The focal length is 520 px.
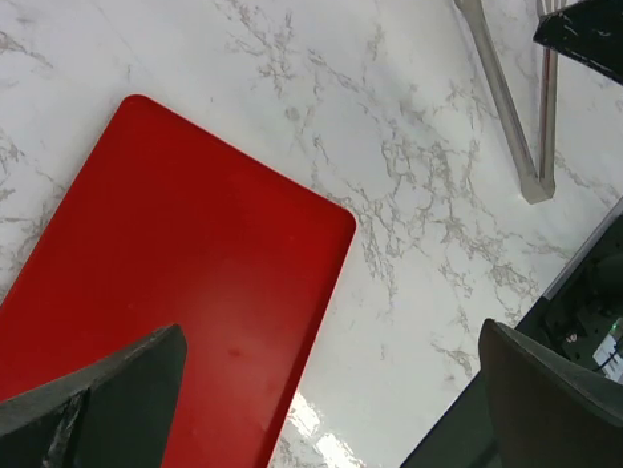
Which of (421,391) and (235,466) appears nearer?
(235,466)

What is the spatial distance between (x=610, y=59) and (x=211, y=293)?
0.282 metres

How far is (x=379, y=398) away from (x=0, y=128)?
13.19 inches

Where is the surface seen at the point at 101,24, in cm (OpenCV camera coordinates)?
(-15.4, -15.3, 39.8)

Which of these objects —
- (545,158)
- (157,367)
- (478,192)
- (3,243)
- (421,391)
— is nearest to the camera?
(157,367)

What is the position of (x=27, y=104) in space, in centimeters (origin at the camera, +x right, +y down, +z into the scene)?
(-19.2, -8.7, 36.4)

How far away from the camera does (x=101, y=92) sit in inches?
15.18

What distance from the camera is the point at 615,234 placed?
1.841 feet

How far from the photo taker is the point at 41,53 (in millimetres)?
376

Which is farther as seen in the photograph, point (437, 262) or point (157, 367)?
point (437, 262)

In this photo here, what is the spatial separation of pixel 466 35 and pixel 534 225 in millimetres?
211

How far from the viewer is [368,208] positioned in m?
0.452

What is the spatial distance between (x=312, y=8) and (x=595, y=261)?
0.381 metres

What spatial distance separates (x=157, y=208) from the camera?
14.88 inches

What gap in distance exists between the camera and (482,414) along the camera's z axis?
44.7cm

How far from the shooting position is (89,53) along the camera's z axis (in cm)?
38.9

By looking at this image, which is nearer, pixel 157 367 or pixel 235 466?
pixel 157 367

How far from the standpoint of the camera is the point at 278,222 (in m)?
0.412

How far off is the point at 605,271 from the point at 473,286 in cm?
14.9

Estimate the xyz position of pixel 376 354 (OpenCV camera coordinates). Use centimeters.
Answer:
(5.4, 9.9, 42.3)

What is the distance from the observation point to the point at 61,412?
0.275ft

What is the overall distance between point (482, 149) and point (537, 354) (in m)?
0.447

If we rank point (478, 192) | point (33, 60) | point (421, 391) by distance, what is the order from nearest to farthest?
point (33, 60) < point (421, 391) < point (478, 192)
